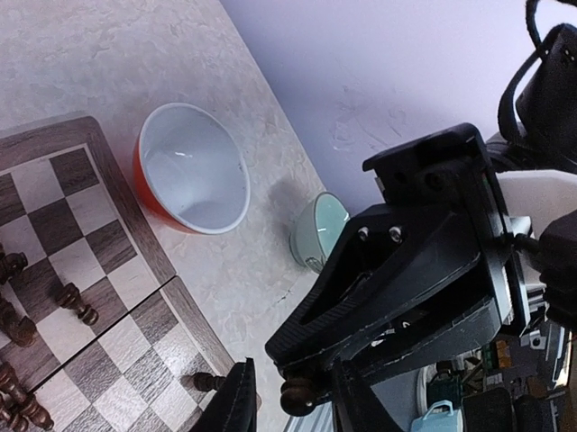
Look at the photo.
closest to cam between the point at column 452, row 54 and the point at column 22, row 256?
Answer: Should be the point at column 22, row 256.
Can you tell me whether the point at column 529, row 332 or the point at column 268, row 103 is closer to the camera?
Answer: The point at column 268, row 103 is the nearer one.
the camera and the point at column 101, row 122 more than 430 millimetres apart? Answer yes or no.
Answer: no
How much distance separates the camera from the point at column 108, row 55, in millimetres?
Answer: About 259 millimetres from the camera.
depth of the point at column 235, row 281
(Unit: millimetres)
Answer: The camera is 321 millimetres from the point at column 235, row 281.
